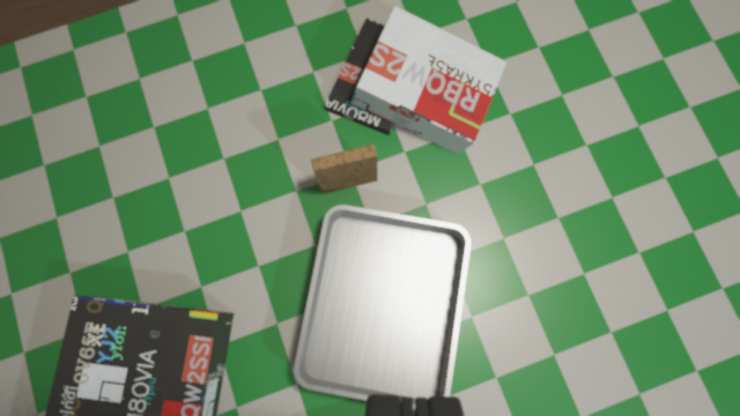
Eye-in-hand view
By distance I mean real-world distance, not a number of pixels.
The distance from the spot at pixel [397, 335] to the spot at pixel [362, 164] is 0.115 m.
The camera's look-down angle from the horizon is 78°.
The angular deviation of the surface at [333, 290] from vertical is 90°.
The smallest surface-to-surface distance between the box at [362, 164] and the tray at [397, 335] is 0.017 m.
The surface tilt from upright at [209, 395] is 0°.
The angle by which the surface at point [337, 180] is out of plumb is 0°.
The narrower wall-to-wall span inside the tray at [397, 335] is 0.088 m.
